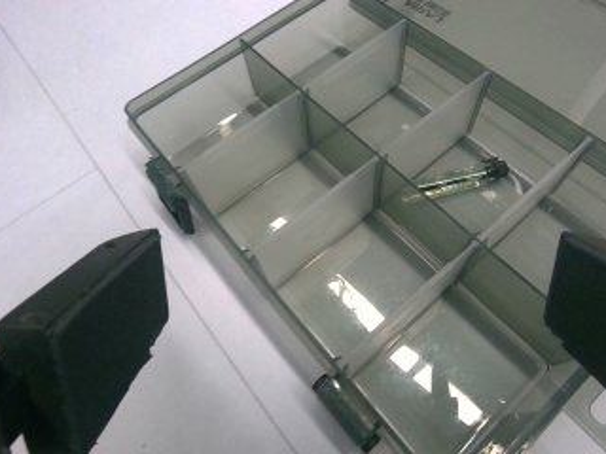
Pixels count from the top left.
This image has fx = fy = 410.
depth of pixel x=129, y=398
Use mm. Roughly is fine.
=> 167
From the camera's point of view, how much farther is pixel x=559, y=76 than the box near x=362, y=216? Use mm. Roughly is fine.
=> 29
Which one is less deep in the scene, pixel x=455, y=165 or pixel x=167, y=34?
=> pixel x=455, y=165
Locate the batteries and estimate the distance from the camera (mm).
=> Batteries not visible.
